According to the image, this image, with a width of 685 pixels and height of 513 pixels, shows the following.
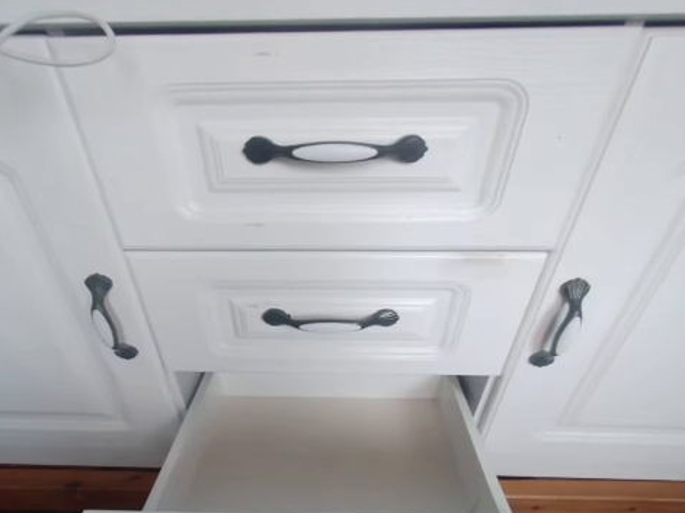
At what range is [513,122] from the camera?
1.244 feet

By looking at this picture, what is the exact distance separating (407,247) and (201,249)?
19.0 cm

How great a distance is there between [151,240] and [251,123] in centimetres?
16.0

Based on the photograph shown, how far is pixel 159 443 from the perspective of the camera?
1.914ft

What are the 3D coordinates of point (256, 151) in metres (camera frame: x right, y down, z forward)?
(-0.066, -0.102, 0.375)

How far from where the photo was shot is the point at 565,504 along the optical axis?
0.623 m

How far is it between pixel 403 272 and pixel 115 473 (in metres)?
0.614

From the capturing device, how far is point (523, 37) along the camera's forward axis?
14.21 inches

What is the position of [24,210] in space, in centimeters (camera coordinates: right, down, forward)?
(-28.5, -5.4, 41.1)

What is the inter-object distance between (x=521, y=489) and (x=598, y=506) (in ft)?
0.429

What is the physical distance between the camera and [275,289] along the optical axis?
0.449 meters

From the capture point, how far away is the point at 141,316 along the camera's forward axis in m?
0.466

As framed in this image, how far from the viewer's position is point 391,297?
462 millimetres

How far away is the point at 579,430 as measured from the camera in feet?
1.843

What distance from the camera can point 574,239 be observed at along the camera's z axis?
1.413 feet

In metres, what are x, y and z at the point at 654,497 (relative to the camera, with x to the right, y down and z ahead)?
(0.484, 0.491, 0.632)

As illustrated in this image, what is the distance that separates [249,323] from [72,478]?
51.9cm
